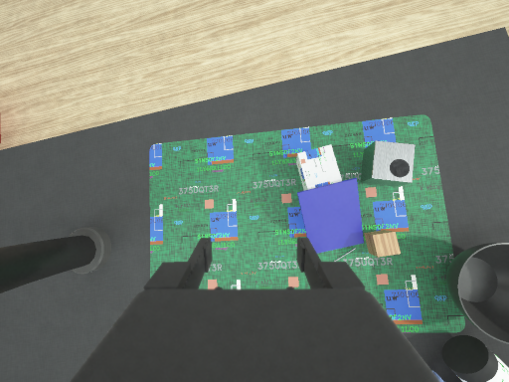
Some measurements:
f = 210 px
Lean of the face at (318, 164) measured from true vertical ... 90 deg
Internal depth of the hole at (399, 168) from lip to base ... 3.7 centimetres
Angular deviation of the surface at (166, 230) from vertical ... 90 deg
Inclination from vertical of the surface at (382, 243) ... 90 deg
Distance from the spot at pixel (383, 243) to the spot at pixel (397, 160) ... 13.5 centimetres
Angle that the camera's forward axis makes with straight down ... 9 deg
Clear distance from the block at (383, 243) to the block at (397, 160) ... 7.8 centimetres
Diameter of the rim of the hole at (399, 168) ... 3.0 centimetres
